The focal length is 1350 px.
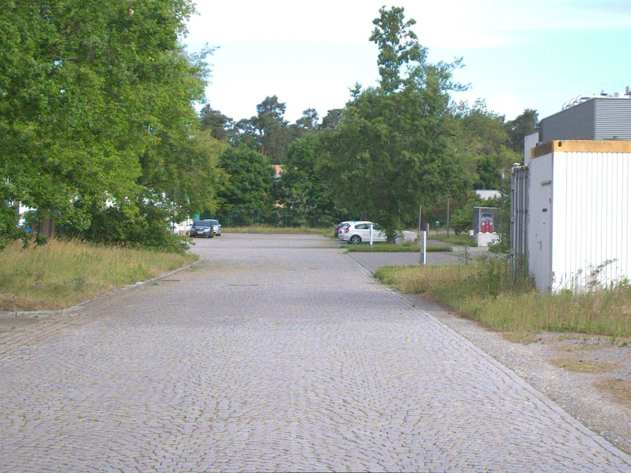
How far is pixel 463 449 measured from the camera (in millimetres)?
9117

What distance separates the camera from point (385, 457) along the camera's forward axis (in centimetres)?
874

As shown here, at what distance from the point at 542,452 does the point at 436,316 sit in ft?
42.8

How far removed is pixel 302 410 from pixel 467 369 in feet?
11.8

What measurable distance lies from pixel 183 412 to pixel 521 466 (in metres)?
3.33

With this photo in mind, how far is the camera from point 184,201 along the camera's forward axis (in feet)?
162

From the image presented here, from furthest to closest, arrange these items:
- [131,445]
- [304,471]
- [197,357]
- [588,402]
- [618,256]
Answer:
[618,256]
[197,357]
[588,402]
[131,445]
[304,471]

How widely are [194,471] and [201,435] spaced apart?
1.50 metres

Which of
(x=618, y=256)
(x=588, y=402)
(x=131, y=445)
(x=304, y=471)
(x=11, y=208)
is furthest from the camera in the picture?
(x=11, y=208)

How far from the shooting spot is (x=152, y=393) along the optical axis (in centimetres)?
1199

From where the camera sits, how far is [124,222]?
4844 cm

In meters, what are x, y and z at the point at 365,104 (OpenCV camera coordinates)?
(2.88, -7.52, 77.48)

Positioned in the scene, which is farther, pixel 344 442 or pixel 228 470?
pixel 344 442

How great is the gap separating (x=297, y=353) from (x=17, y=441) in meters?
6.58

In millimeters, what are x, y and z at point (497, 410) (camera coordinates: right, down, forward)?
(1483, 1409, 10988)

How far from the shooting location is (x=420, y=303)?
84.9 feet

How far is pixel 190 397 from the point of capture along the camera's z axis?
1166 cm

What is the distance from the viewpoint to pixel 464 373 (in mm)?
13763

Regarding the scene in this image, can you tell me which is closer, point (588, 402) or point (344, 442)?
point (344, 442)

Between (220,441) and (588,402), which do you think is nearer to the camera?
(220,441)

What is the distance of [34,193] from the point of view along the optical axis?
21.2 m

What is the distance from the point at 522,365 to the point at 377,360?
5.26ft

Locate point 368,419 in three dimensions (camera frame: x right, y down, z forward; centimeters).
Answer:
(41, 141, 1051)
